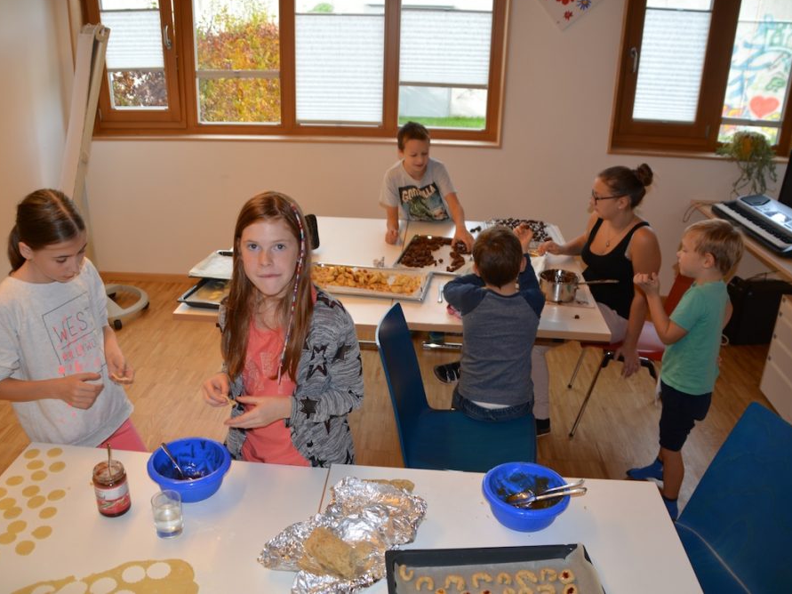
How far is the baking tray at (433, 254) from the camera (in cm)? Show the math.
Edge pixels: (403, 249), (471, 258)
Physical size: about 31.6 cm
Size in the image = sqrt((471 - 403)^2 + (258 - 249)^2) = 69 px
Focal length: about 650 px
Distance = focal length * physical size / size in the image = 650 * 31.6 / 69 = 297.7 cm
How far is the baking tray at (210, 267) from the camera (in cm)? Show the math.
Edge pixels: (188, 271), (232, 270)
Physical size: about 18.3 cm
Size in the image = sqrt((232 - 188)^2 + (271 - 270)^2) = 44 px
Distance = focal length * physical size / size in the image = 650 * 18.3 / 44 = 270.3 cm
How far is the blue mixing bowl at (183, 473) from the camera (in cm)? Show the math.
Edge pixels: (146, 464), (231, 464)
Physical size: about 19.6 cm
Size in the image = 231 - 146 = 85 px
Distance = focal length * physical size / size in the image = 650 * 19.6 / 85 = 149.9 cm
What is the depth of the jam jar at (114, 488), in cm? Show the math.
Edge pixels: (106, 460), (115, 517)
Physical size: about 12.4 cm
Size in the image = sqrt((115 - 106)^2 + (517 - 460)^2) = 58 px
Distance = focal length * physical size / size in the image = 650 * 12.4 / 58 = 139.0 cm
